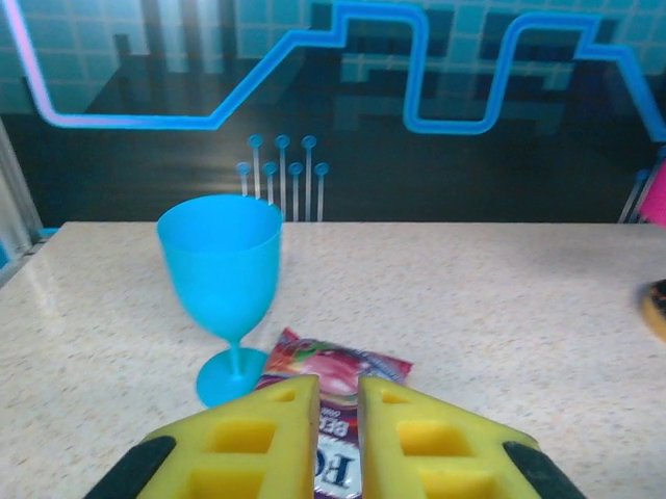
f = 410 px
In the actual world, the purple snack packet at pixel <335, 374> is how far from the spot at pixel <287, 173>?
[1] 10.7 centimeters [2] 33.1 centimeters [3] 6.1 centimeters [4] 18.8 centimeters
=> 2
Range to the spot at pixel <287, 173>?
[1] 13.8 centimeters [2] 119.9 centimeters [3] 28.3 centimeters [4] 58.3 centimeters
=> 4
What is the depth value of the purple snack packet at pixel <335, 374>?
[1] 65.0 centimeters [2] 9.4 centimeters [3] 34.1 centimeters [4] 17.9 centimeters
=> 3
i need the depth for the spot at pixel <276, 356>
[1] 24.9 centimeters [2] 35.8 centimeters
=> 2
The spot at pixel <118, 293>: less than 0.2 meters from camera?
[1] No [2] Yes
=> 1
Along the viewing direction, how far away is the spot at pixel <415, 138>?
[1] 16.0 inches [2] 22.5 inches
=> 2
